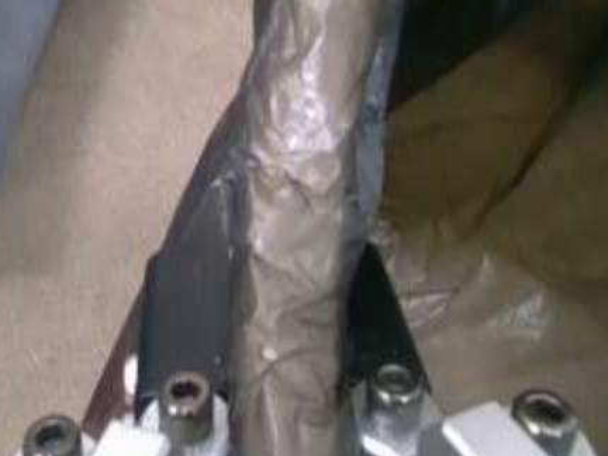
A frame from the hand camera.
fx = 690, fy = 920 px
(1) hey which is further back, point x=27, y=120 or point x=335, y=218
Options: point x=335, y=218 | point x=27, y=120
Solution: point x=27, y=120
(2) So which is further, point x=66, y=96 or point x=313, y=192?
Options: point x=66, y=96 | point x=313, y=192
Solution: point x=66, y=96
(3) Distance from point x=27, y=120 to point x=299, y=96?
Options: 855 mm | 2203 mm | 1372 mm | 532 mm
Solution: 532 mm
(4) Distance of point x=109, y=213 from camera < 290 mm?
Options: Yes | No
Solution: No
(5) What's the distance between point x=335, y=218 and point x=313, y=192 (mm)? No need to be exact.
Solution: 5 mm.
